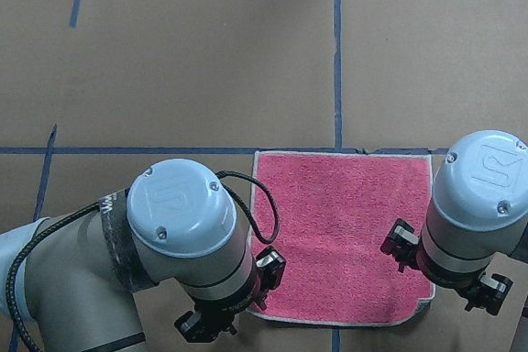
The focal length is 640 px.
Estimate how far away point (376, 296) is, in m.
0.822
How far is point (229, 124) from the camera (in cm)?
90.9
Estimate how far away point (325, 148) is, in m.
0.898
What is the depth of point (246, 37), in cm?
96.8
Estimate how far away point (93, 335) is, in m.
0.493
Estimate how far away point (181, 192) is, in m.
0.489
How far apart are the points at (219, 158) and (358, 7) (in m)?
0.322
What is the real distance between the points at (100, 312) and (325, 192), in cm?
41.9
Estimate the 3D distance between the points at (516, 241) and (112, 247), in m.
0.315
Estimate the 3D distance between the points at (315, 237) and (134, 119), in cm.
31.8
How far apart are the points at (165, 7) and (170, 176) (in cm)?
58.7
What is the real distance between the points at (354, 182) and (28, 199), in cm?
43.9
